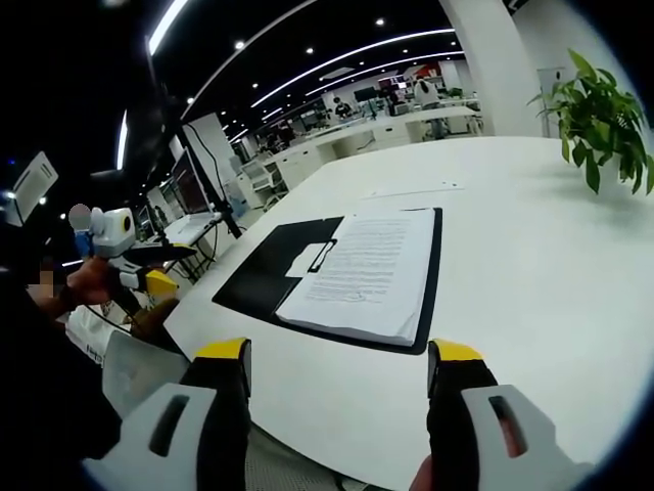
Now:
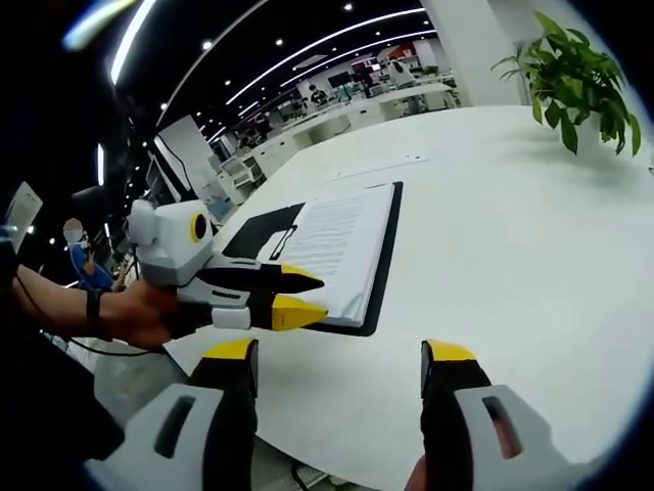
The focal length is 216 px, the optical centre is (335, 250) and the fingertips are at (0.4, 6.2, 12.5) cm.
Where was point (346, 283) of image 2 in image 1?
[399, 303]
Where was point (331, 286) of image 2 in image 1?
[384, 306]
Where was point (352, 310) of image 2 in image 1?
[406, 330]
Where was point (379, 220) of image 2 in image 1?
[424, 244]
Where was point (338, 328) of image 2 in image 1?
[390, 347]
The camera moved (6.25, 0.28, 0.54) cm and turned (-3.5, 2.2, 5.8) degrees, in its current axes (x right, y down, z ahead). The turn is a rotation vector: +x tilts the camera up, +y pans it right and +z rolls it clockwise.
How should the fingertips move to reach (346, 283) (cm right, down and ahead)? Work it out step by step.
Same point in image 1: (399, 303)
Lens distortion: small
With the camera's turn undone = (399, 303) rotated by (3.5, -2.2, -5.8) degrees = (394, 283)
Parallax in x = 394 - 346 = 48 px
Pixels from centre = 394 - 335 = 59 px
Depth = (focal length × move right - pixels from centre × move ahead) / parallax = (216 × 6.25 - 59 × 0.54) / 48 = (1350 - 31.86) / 48 = 1318.14 / 48 = 27.5 cm
Right of the camera = (x - centre x) × depth / focal length = (346 - 335) × 27.5 / 216 = 1.4 cm
Down from the camera = (y - centre y) × depth / focal length = (283 - 250) × 27.5 / 216 = 4.2 cm
Offset = (right, down, depth) - fingertips = (1.4, 4.2, 27.5) - (0.4, 6.2, 12.5) = (1.0, -2.0, 15.0) cm
Between the fingers? no
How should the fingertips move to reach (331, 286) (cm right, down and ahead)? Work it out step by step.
Same point in image 1: (384, 306)
Lens distortion: small
With the camera's turn undone = (384, 306) rotated by (3.5, -2.2, -5.8) degrees = (379, 287)
Parallax in x = 379 - 331 = 48 px
Pixels from centre = 379 - 335 = 44 px
Depth = (focal length × move right - pixels from centre × move ahead) / parallax = (216 × 6.25 - 44 × 0.54) / 48 = (1350 - 23.76) / 48 = 1326.24 / 48 = 27.6 cm
Right of the camera = (x - centre x) × depth / focal length = (331 - 335) × 27.6 / 216 = -0.5 cm
Down from the camera = (y - centre y) × depth / focal length = (286 - 250) × 27.6 / 216 = 4.6 cm
Offset = (right, down, depth) - fingertips = (-0.5, 4.6, 27.6) - (0.4, 6.2, 12.5) = (-0.9, -1.6, 15.1) cm
Between the fingers? no
